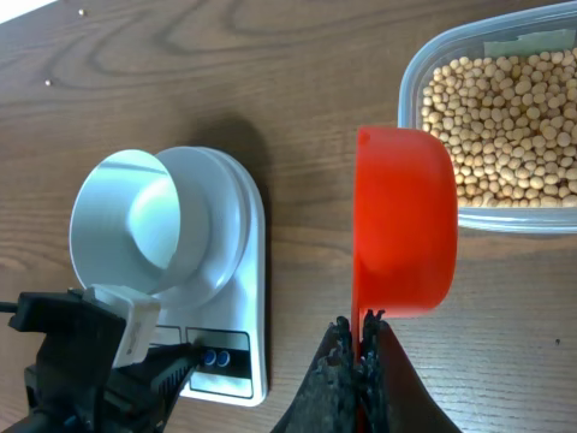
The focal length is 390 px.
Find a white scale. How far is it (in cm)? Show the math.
Position in the image: (213, 307)
Opposite edges: (209, 149), (209, 399)
Apparent size = 399 - 149 = 250 px
Real size ≈ 21.3 cm
Depth = focal length * real size / apparent size = 390 * 21.3 / 250 = 33.2 cm
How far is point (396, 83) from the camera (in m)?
0.313
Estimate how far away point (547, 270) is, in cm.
25.8
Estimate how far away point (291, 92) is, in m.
0.350
